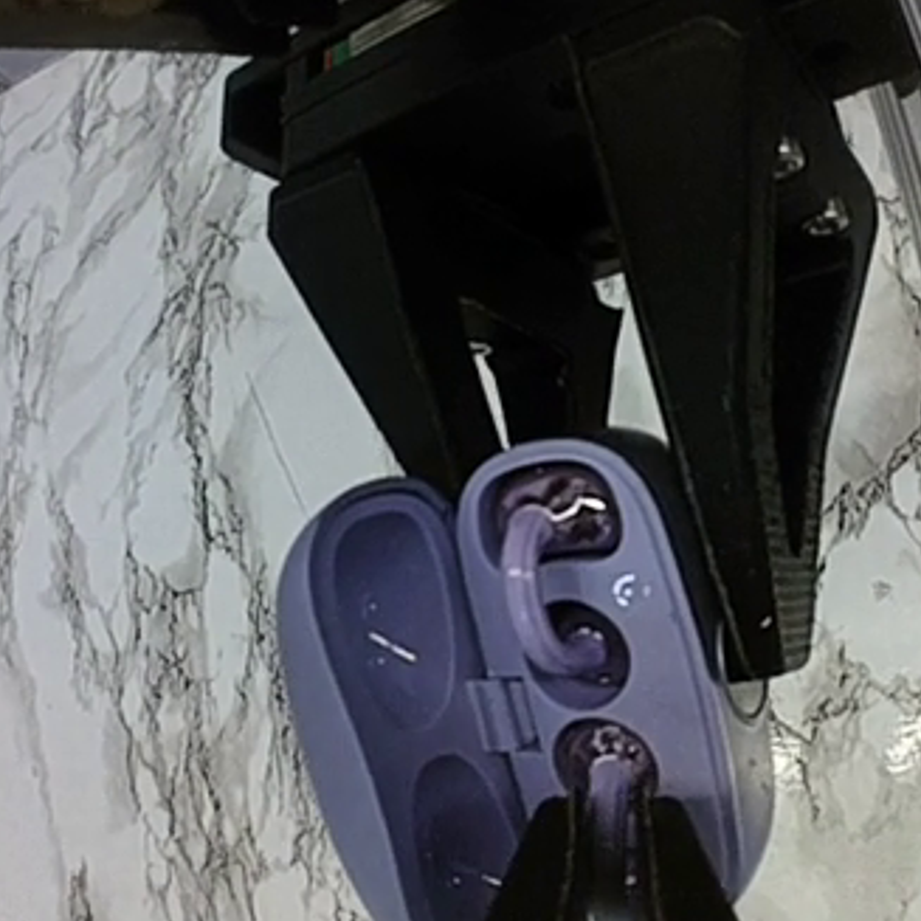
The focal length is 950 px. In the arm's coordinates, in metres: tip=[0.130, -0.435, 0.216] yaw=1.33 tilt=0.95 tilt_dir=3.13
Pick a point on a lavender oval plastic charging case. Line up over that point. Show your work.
Lavender oval plastic charging case: pixel (437, 739)
Spot straight below the gripper: (820, 809)
Gap right in the picture ≈ -0.021 m
Gap up in the picture ≈ 0.011 m
Picture right, in the arm's axes = (cos(yaw), sin(yaw)) = (cos(1.33), sin(1.33)) = (0.238, 0.971)
Picture up, in the arm's axes = (-sin(yaw), cos(yaw)) = (-0.971, 0.238)
Move = gap right * picture right + gap up * picture up = -0.021 * (0.238, 0.971) + 0.011 * (-0.971, 0.238) = (-0.016, -0.018) m
New position = tip + move = (0.130, -0.435) + (-0.016, -0.018) = (0.114, -0.453) m
Distance to move = sqrt((-0.016)^2 + (-0.018)^2) = 0.024 m
Already lined up (within 0.02 m)? 0.024 >= 0.02, so no
